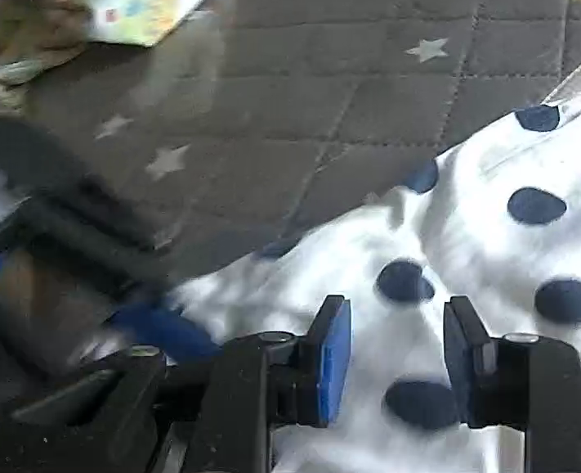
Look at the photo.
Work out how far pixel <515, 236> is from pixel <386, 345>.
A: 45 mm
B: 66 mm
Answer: B
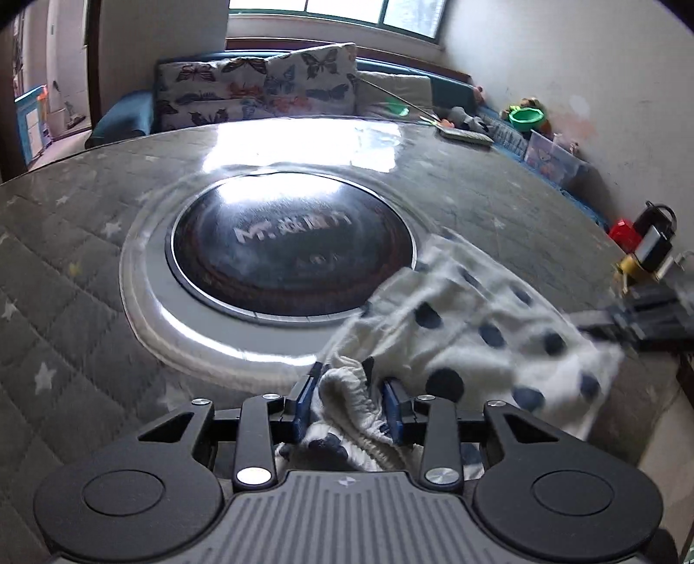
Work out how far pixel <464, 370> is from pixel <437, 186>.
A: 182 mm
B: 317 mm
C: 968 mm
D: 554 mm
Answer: B
